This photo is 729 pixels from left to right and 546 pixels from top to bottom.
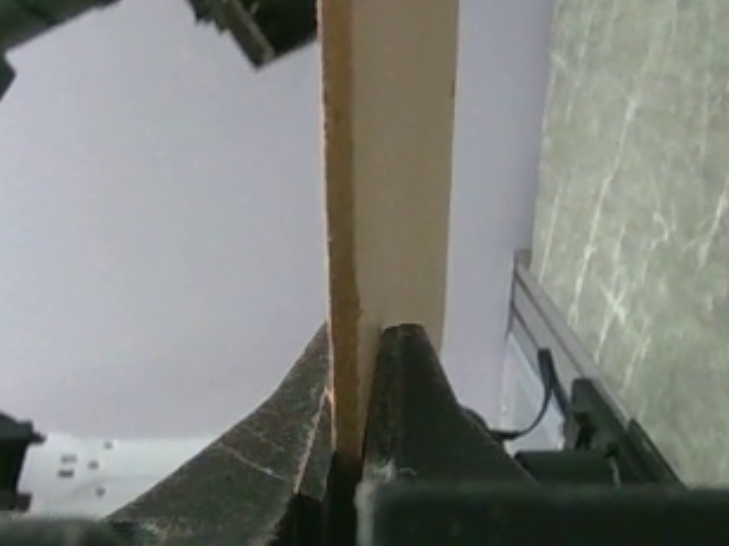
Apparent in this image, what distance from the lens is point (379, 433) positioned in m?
0.10

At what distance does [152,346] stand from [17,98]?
0.23 metres

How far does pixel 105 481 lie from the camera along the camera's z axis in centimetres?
55.5

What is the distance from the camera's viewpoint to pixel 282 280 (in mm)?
855

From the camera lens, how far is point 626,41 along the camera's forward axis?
620mm

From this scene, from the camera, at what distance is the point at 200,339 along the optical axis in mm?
869

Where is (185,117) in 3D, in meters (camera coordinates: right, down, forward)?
(-0.138, -0.122, 0.797)

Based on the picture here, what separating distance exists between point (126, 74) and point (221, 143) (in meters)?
0.09

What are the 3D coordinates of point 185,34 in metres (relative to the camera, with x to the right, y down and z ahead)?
(-0.134, -0.181, 0.773)

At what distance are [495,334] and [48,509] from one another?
0.45 meters

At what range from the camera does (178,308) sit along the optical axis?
2.811ft

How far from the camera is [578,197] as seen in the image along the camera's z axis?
2.327ft

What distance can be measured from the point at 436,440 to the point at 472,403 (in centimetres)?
83.3

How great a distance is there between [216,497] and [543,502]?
0.05m

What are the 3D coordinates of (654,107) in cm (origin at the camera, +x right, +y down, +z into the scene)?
(16.6, -9.5, 57.4)

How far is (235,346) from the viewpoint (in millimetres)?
874

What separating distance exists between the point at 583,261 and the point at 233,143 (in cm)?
29.1

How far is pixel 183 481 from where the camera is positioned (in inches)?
3.47
